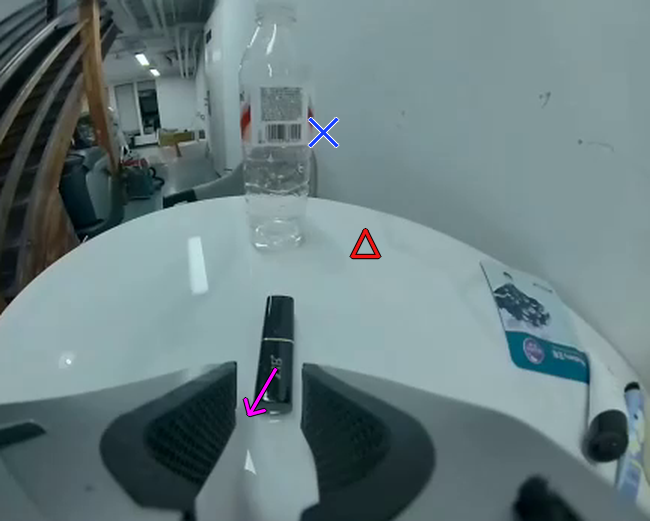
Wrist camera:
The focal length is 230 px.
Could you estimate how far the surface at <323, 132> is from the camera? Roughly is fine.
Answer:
60 centimetres
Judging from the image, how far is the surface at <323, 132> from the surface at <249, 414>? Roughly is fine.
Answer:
67 centimetres
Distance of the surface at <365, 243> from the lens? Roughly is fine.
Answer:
27 centimetres
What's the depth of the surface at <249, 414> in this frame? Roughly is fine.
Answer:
11 centimetres
